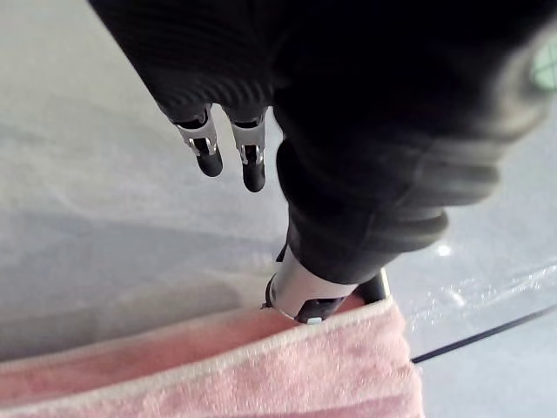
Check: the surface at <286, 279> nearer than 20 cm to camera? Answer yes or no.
Yes.

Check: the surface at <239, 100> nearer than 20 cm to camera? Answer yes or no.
Yes.

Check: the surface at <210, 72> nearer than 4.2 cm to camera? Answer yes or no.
No.

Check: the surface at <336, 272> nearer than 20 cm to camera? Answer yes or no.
Yes.

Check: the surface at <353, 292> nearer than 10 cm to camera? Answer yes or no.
No.

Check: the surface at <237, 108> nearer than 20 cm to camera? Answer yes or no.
Yes.

